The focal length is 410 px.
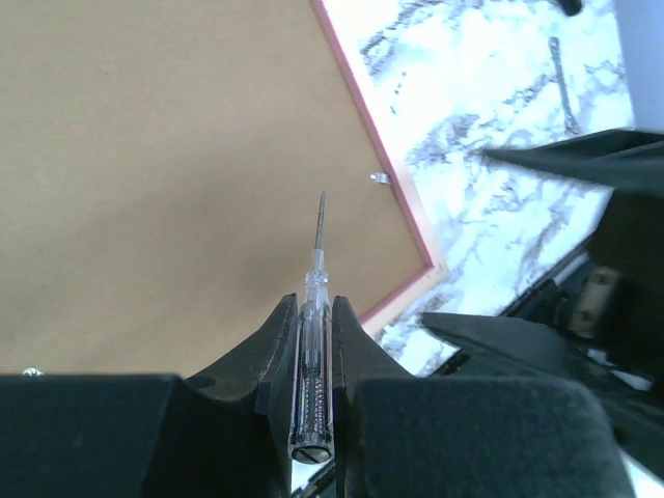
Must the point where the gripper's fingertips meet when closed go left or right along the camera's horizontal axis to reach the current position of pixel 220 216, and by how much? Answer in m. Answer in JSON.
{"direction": "left", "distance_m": 0.074}

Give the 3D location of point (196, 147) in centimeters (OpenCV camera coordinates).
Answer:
(-9.4, -7.2, 27.4)

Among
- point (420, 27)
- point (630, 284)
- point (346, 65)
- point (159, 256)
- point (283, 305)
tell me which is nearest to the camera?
point (283, 305)

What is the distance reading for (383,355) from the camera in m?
0.091

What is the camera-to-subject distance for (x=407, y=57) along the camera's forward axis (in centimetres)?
36.7

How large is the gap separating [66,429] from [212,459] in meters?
0.025

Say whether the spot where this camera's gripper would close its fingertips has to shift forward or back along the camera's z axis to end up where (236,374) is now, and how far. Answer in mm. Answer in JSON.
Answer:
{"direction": "back", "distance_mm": 70}

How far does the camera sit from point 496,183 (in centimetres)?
43.7

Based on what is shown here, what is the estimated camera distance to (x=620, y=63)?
1.770 ft

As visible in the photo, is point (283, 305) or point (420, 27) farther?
point (420, 27)

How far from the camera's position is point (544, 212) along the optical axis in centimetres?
48.1

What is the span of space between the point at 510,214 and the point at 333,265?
0.775ft

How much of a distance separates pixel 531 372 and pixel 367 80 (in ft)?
0.842

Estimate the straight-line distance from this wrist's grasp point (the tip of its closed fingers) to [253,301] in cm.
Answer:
16.3

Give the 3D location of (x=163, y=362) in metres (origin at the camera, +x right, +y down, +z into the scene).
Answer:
(-0.116, 0.073, 0.273)

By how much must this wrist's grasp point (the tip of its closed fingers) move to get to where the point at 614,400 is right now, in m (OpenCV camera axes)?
(0.111, 0.036, 0.001)

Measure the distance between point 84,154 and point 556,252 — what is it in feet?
1.637

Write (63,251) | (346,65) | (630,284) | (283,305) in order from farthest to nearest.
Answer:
(346,65)
(63,251)
(630,284)
(283,305)

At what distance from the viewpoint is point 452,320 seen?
17.9 centimetres

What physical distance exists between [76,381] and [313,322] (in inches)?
3.75

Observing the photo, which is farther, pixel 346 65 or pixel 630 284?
pixel 346 65

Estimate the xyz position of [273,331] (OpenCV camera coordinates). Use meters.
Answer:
(-0.016, 0.020, 0.107)

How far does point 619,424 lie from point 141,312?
0.855 ft

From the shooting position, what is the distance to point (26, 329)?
9.20 inches

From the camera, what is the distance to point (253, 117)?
0.292 metres

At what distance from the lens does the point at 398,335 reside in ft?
1.266
